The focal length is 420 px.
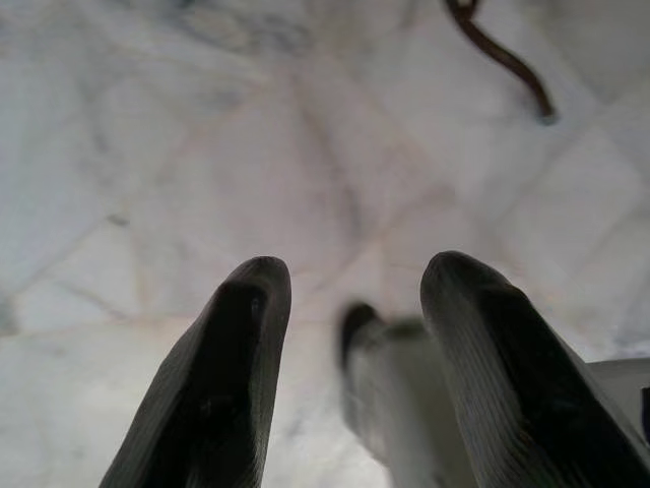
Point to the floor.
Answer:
[202,154]

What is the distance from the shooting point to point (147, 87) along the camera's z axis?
73.0cm

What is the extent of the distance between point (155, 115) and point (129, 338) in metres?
0.37

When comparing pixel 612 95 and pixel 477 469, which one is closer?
pixel 477 469

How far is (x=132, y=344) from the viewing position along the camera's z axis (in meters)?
0.63

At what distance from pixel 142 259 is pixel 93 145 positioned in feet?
0.74

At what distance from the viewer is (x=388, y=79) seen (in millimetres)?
727

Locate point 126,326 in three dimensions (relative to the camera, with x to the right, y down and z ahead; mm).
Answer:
(-309, 126, 632)

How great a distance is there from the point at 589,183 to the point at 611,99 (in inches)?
7.92

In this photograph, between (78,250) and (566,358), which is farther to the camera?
(78,250)

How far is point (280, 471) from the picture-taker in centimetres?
61.5

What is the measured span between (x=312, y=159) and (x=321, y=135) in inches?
1.70

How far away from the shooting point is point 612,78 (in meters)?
0.85

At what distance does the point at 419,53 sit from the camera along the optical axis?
76.8 centimetres

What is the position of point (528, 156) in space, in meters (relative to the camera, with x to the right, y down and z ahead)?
(0.382, -0.168, 0.783)

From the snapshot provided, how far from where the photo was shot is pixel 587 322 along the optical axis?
669 mm

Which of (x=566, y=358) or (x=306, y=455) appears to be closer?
(x=566, y=358)

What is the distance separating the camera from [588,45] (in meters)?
0.86
